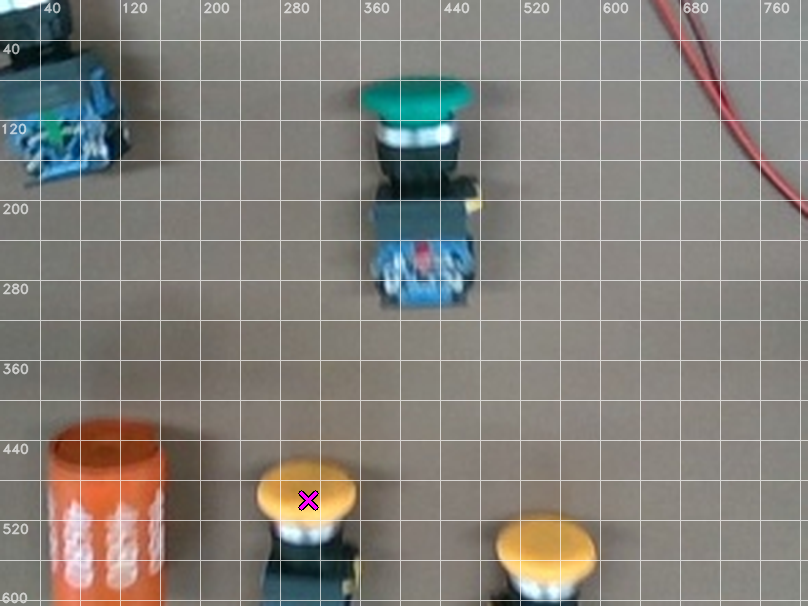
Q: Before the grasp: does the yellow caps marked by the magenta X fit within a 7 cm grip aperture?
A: Yes.
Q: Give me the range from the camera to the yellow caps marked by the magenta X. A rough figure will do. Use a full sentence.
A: The distance from the camera to the yellow caps marked by the magenta X is 41 cm.
